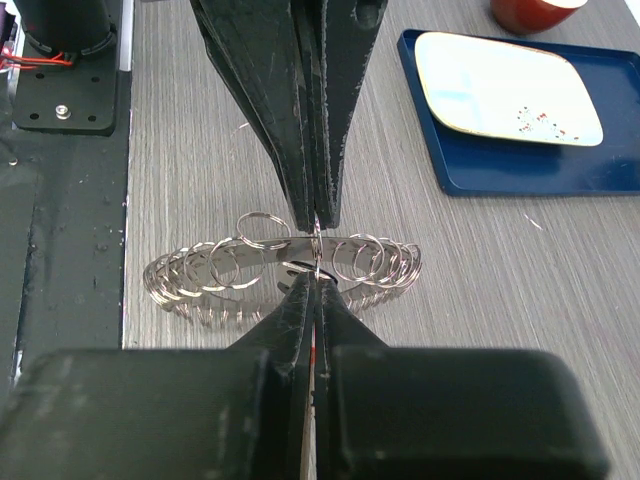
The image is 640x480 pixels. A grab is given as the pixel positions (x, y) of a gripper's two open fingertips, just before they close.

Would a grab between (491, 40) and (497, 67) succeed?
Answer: Yes

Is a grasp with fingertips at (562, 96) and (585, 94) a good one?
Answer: Yes

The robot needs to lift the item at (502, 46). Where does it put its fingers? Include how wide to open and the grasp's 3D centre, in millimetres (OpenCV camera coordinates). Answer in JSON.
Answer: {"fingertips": [[486, 37], [499, 69]], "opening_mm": 45, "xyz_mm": [196, -212, 442]}

